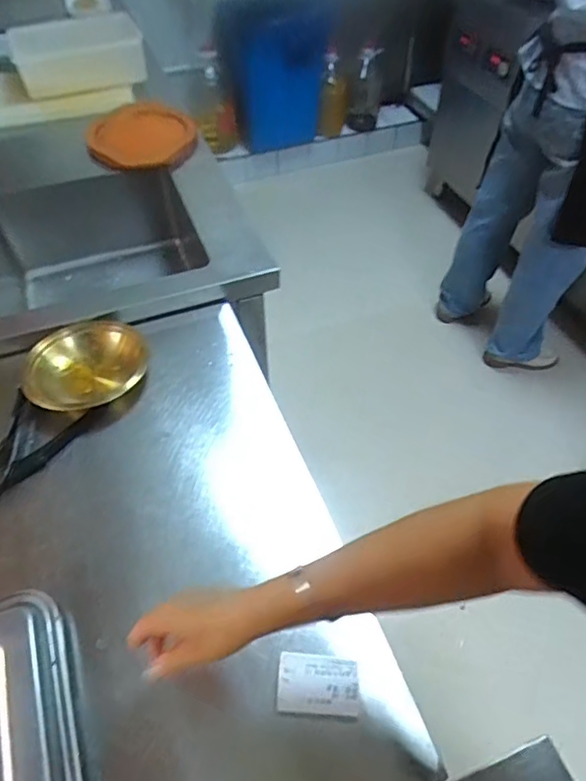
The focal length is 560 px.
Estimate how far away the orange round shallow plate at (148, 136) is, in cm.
119.4
